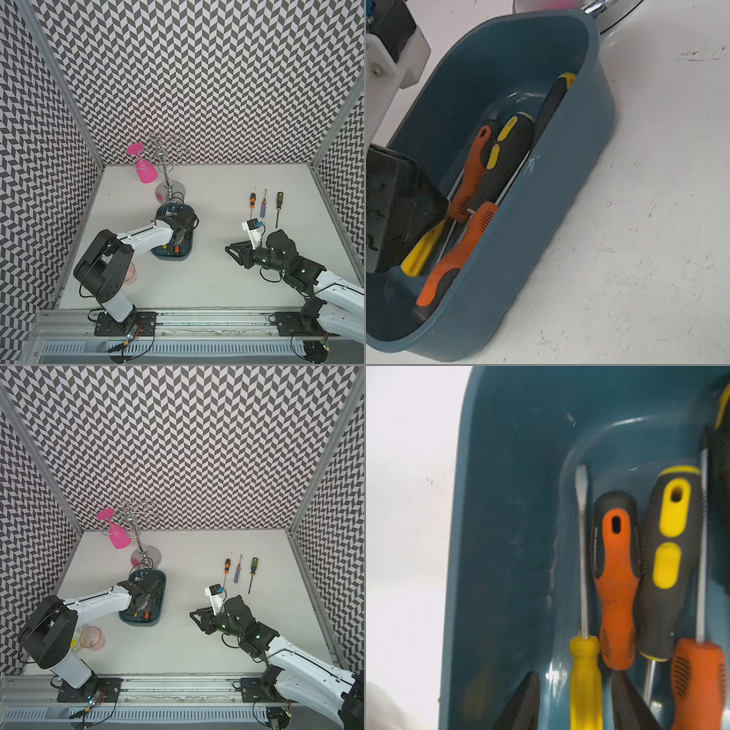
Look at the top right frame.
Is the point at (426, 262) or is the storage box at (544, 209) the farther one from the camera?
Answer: point at (426, 262)
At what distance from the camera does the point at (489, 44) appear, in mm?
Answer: 375
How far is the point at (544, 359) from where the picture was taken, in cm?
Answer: 25.5
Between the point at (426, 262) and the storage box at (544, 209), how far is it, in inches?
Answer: 4.5
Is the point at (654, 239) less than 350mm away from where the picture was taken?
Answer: Yes.
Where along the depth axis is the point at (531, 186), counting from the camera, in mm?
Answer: 266
